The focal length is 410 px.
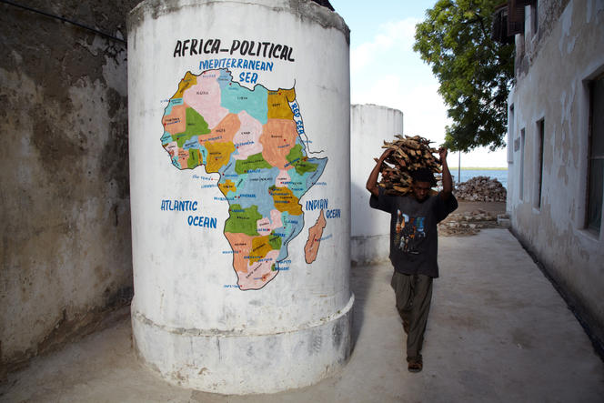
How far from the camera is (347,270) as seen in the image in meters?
3.85

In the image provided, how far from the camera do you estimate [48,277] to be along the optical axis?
3.83 metres

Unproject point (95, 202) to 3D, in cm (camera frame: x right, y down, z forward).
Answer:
(-219, 1, 431)

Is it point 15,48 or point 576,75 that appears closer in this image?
point 15,48

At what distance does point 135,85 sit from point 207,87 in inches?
30.7

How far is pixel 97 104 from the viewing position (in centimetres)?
428

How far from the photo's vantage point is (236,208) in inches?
124

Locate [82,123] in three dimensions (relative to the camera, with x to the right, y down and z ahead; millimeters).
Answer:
(-2228, -794, 4109)

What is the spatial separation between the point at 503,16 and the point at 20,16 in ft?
47.8

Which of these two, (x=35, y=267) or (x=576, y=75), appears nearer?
(x=35, y=267)

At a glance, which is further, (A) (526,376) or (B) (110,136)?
(B) (110,136)

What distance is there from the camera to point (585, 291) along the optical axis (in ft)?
16.0

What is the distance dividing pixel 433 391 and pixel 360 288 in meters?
2.89

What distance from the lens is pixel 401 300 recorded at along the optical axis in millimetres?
3918

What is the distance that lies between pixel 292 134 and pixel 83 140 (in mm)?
2328

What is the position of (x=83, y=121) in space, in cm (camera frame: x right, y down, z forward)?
(-222, -81, 412)

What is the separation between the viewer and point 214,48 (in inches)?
122

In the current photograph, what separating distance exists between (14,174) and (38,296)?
1136 millimetres

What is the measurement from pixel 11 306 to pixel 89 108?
6.59 feet

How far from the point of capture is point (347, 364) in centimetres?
374

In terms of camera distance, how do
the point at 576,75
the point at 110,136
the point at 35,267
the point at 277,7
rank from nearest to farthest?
1. the point at 277,7
2. the point at 35,267
3. the point at 110,136
4. the point at 576,75

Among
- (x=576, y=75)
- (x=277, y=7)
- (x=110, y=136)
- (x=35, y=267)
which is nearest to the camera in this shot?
(x=277, y=7)

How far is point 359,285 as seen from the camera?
20.9 feet
